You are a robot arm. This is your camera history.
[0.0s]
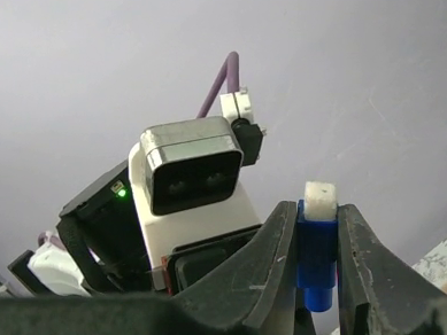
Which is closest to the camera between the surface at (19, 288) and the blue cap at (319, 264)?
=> the blue cap at (319, 264)
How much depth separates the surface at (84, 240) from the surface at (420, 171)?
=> 49.4 centimeters
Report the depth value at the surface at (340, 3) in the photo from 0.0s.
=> 75.7 centimeters
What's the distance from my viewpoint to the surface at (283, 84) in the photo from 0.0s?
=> 77.8 centimeters
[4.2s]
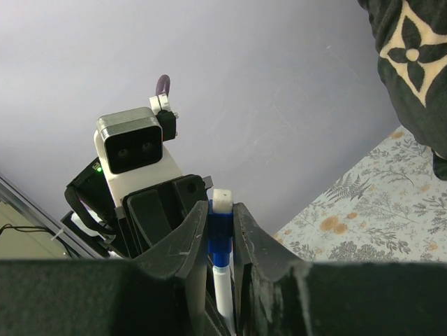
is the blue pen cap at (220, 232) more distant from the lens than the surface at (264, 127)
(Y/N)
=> N
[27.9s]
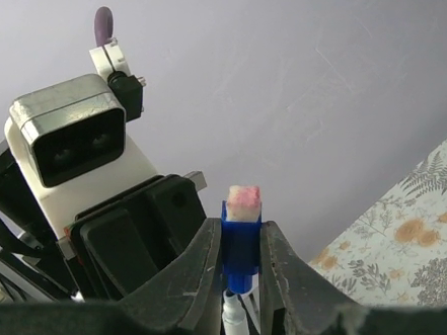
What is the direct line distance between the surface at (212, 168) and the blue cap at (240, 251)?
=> 60.9 centimeters
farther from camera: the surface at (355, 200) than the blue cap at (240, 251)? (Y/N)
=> Y
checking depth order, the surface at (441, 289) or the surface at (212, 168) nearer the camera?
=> the surface at (441, 289)
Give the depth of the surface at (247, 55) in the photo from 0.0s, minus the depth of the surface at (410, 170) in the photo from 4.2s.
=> 14.0 centimeters
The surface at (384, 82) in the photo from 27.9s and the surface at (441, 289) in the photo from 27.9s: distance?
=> 37.4 centimeters
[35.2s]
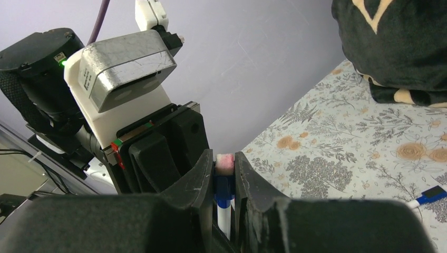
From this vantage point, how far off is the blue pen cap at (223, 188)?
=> 12.5 centimeters
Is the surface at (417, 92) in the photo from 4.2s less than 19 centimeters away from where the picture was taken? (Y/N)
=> N
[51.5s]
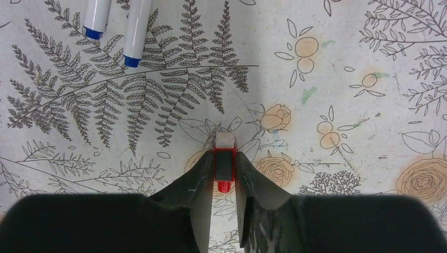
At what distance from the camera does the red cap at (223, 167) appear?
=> 14.4 centimeters
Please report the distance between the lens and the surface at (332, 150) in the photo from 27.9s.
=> 75.5 centimeters
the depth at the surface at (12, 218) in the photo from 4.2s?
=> 73.8 centimeters
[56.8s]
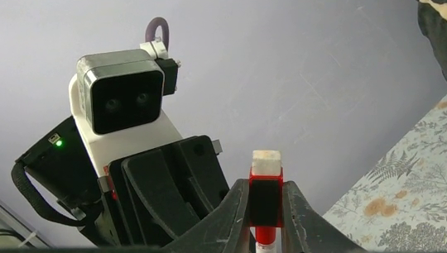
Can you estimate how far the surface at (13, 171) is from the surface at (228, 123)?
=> 52.2 centimeters
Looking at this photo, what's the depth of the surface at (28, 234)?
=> 72.0 centimeters
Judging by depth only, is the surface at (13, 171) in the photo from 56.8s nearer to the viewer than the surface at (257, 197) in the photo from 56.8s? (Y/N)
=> N
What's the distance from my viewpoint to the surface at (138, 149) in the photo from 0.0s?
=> 23.4 centimeters
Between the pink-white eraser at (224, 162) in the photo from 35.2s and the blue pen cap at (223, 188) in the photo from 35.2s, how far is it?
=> 1.4 centimeters
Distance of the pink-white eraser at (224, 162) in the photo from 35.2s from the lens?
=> 12.4 centimeters
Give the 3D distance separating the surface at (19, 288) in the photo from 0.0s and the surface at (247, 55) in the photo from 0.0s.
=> 48.7 centimeters
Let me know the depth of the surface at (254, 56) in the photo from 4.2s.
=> 74.6 centimeters
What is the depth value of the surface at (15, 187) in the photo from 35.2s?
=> 99.3 centimeters
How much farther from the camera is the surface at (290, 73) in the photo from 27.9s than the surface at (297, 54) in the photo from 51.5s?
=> 59.0 centimeters
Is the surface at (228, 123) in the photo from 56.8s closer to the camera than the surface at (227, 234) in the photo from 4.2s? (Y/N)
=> N
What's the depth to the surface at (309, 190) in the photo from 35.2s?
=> 45.2 centimeters
